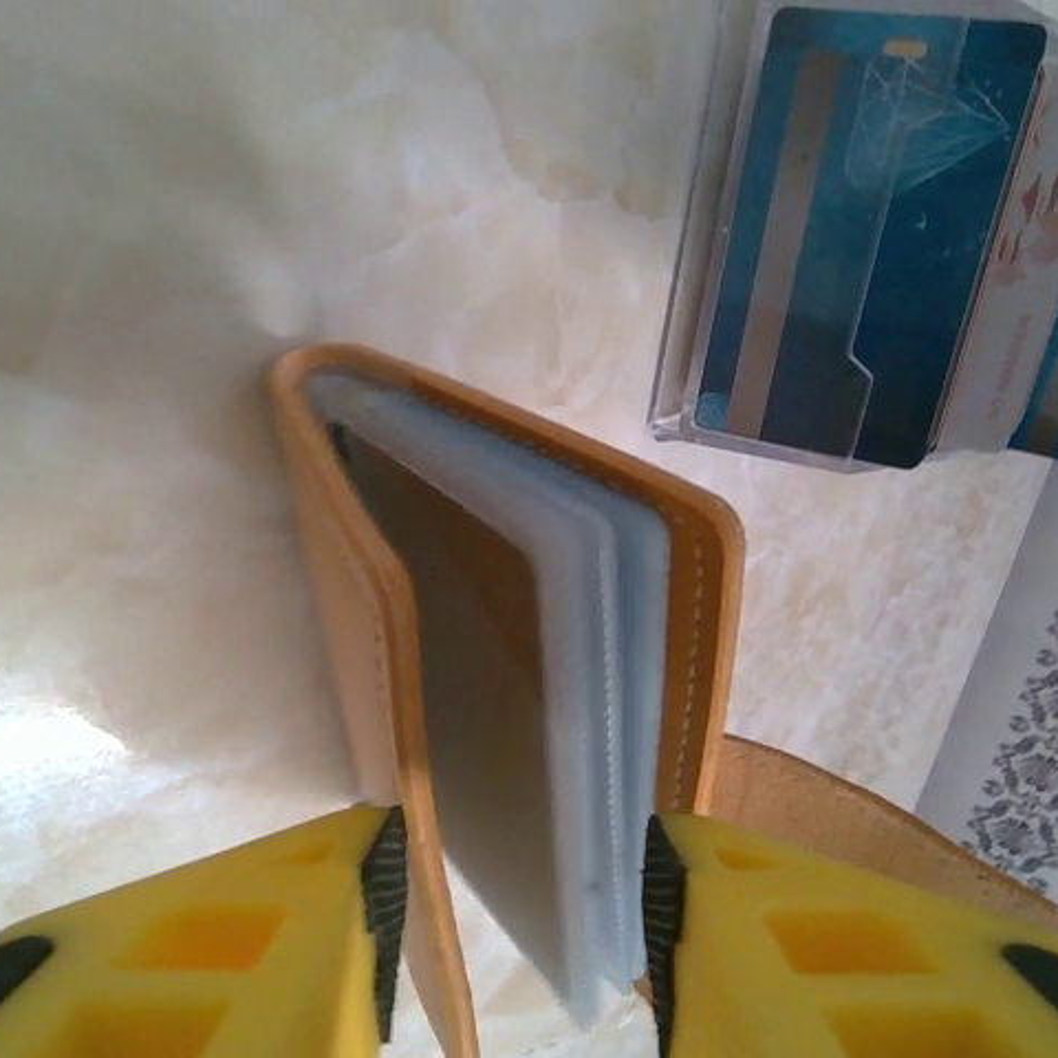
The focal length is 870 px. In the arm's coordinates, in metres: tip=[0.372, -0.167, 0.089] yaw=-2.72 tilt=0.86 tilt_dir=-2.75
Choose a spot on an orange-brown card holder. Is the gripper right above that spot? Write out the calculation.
Orange-brown card holder: pixel (490, 640)
Going straight down, the gripper lands at: (175, 612)
Offset right in the image: about 0.011 m
Offset up in the image: about 0.016 m, ignoring height (the point only appears below the landing spot because of the viewpoint)
Image right, in the arm's axes = (cos(yaw), sin(yaw)) = (cos(-2.72), sin(-2.72)) = (-0.912, -0.409)
Image up, in the arm's axes = (-sin(yaw), cos(yaw)) = (0.409, -0.912)
Move = offset right * image right + offset up * image up = 0.011 * (-0.912, -0.409) + 0.016 * (0.409, -0.912) = (-0.003, -0.019) m
New position = tip + move = (0.372, -0.167) + (-0.003, -0.019) = (0.369, -0.186) m
Distance to move = sqrt((-0.003)^2 + (-0.019)^2) = 0.019 m
Lined up (within 0.02 m)? 0.019 < 0.02, so yes
